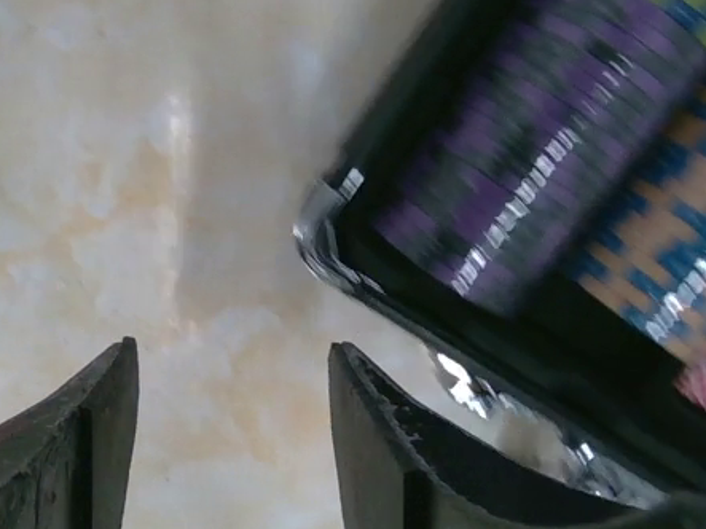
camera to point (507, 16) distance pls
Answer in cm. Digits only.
15.3
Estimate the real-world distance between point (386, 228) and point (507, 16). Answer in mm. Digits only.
52
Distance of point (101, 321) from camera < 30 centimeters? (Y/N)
Y
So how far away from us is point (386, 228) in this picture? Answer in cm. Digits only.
15.7
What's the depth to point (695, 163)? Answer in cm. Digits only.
15.4
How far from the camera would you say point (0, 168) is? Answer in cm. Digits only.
18.1
